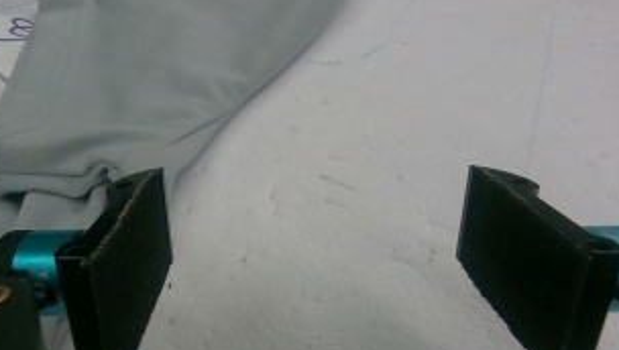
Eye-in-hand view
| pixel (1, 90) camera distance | 17.3 cm |
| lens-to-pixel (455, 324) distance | 12.7 cm |
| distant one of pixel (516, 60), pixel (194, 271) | pixel (516, 60) |
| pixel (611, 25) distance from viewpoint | 24.7 cm |
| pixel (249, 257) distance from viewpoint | 13.6 cm |
